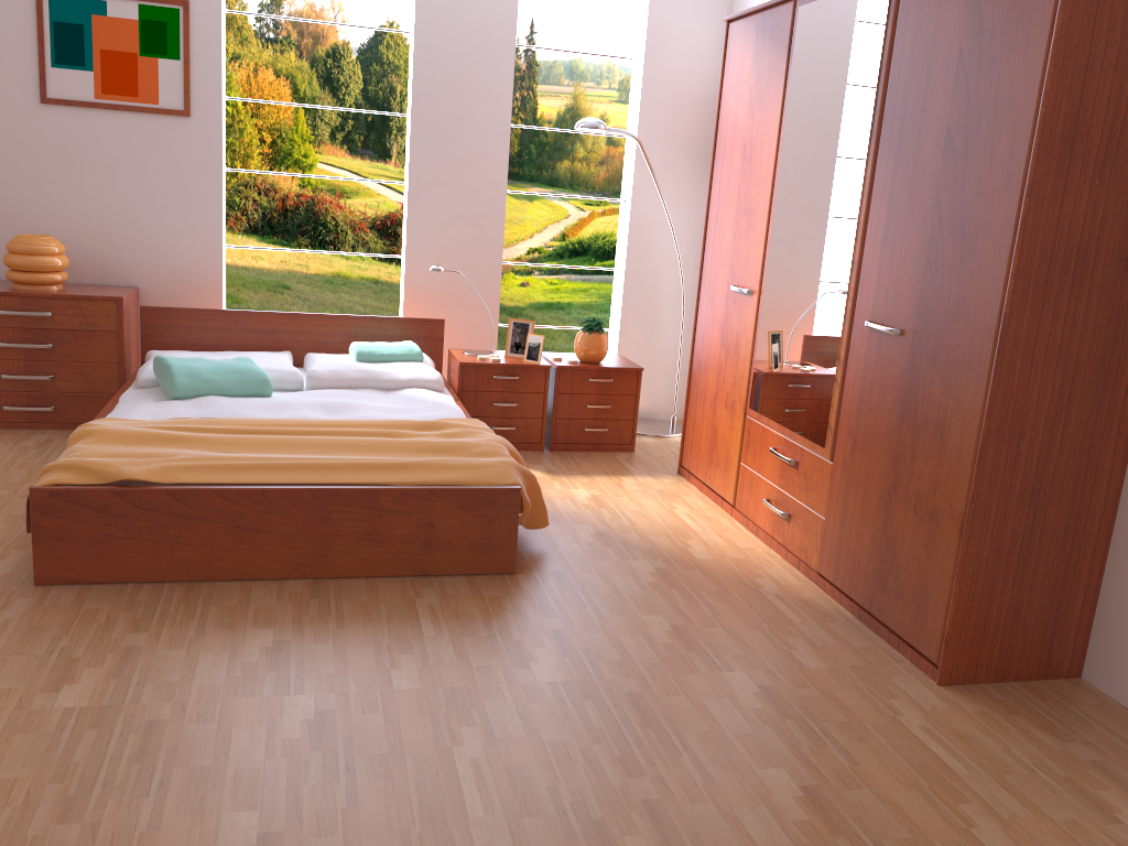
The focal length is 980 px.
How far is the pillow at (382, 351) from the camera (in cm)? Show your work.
Edge pixels: (349, 353), (422, 351)
Real size ~ 34.8 cm
Size in the image = sqrt((422 - 349)**2 + (353 - 351)**2) = 73 px
Distance = focal length * real size / size in the image = 980 * 34.8 / 73 = 467.2 cm
